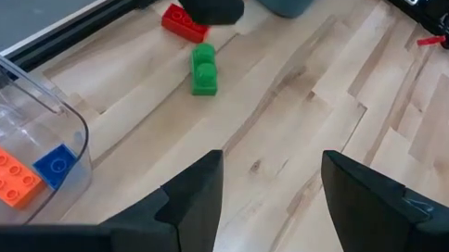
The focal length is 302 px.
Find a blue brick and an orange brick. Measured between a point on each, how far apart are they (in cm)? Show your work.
Blue brick: pixel (56, 165), depth ≈ 30.2 cm
Orange brick: pixel (3, 174), depth ≈ 28.1 cm
Offset in the image plane ≈ 3.9 cm
Depth offset = 30.2 - 28.1 = 2.1 cm
Total distance = √(offset in the image plane² + depth offset²) = √(3.9² + 2.1²) = 4.4 cm
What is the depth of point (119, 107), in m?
0.366
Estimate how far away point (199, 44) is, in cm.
40.2
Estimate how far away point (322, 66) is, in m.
0.490
